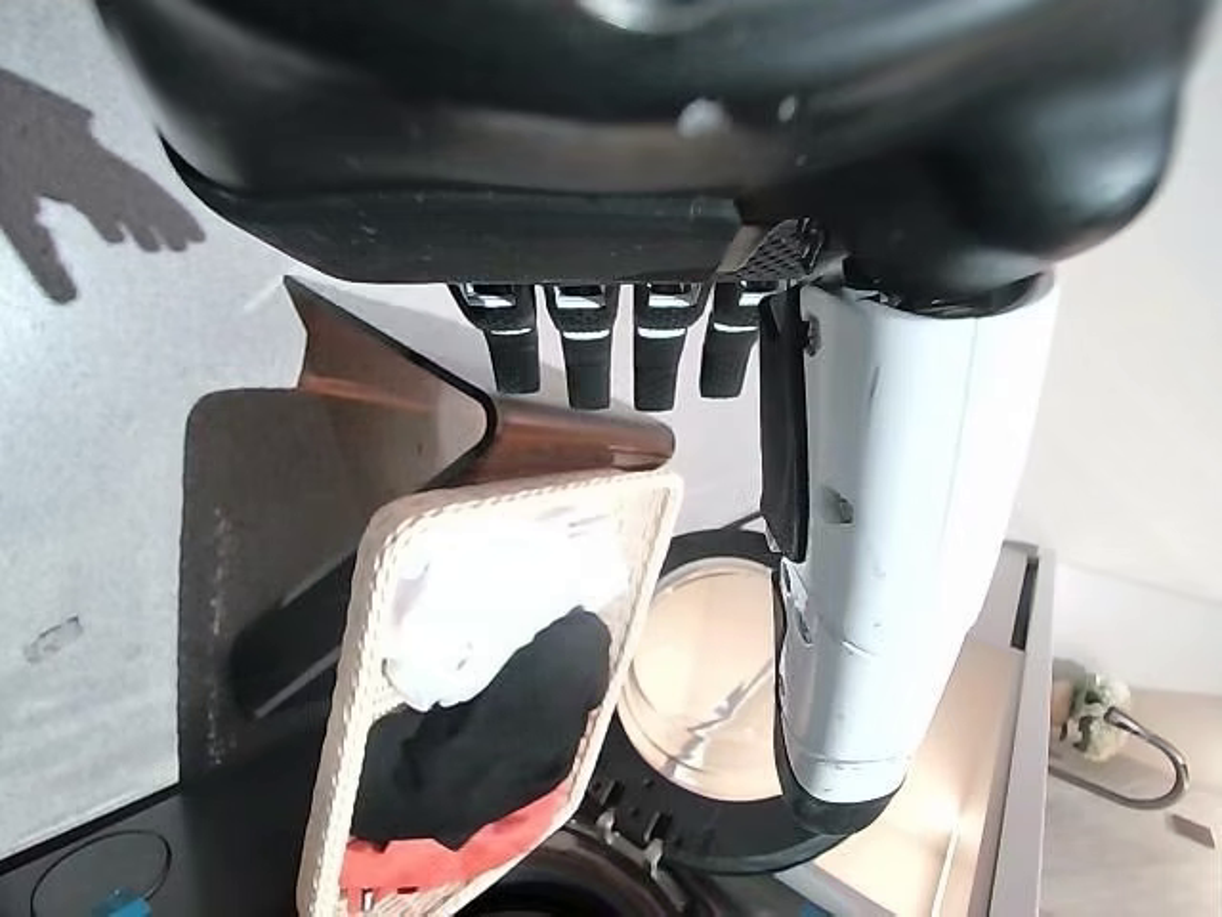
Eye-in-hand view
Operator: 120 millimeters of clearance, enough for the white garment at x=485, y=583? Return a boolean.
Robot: false
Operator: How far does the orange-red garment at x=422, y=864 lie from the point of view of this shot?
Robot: 481 millimeters
